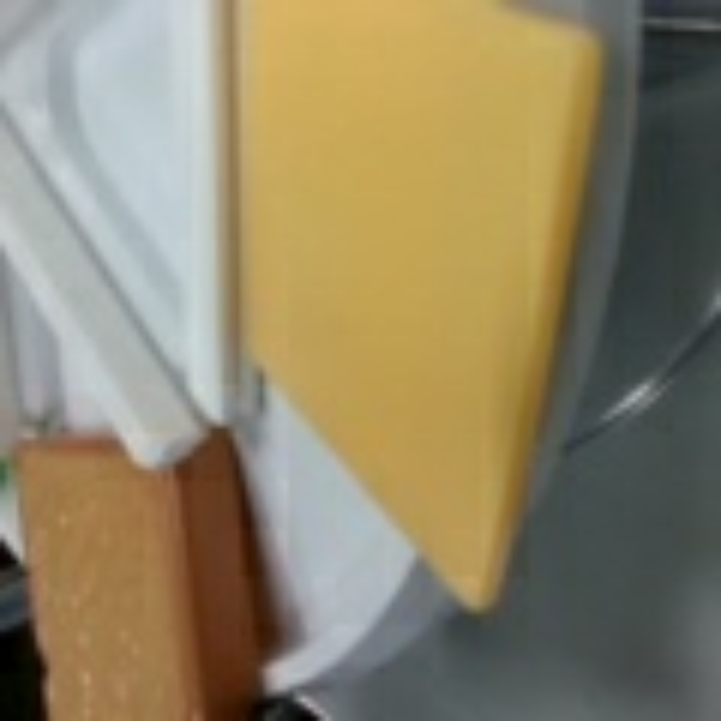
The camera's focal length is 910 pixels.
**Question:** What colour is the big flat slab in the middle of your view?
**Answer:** The big flat slab is yellow.

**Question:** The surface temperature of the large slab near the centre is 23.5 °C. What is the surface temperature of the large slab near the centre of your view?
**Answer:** 23.5 °C

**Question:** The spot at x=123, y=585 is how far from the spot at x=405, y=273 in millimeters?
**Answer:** around 107 mm

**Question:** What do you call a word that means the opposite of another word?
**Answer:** A word that means the opposite of another is called an antonym.

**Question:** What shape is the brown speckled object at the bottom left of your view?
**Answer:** A rectangular block

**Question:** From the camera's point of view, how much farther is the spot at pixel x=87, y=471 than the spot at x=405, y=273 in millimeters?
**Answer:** around 84 mm

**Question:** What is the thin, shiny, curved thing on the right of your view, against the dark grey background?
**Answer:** A metal wire or rim

